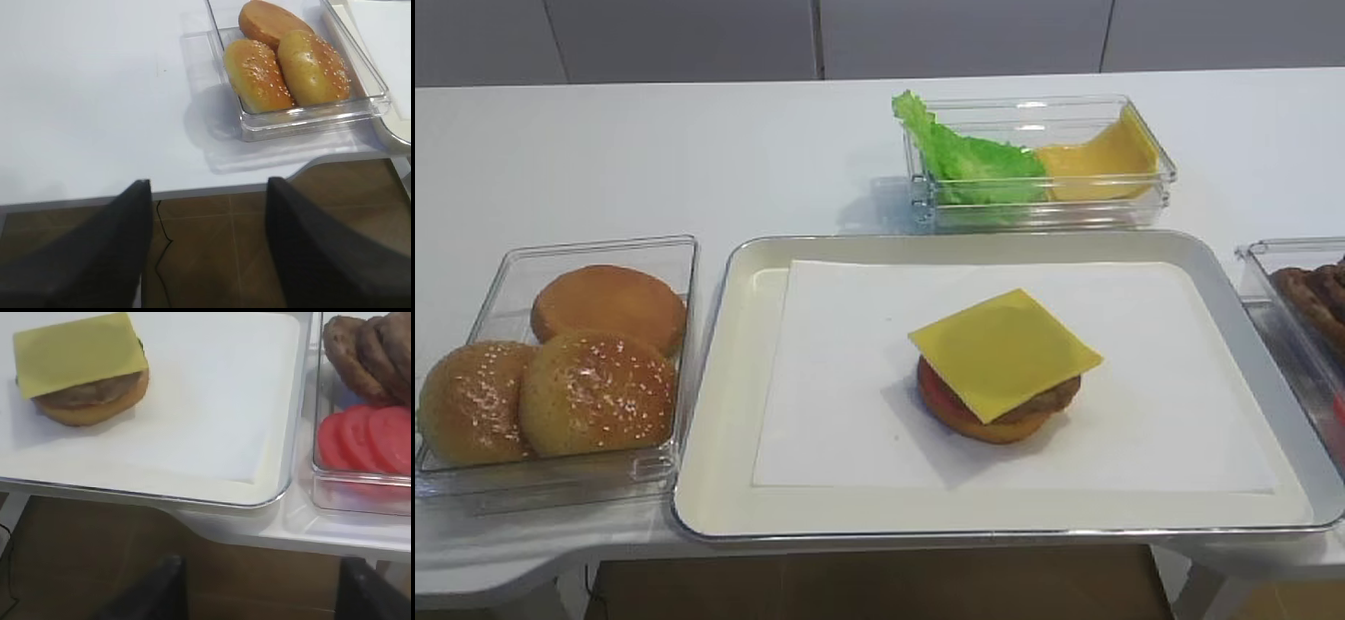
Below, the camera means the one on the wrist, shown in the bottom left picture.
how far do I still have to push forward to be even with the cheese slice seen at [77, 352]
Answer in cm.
25.9 cm.

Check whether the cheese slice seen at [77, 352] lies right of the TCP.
No.

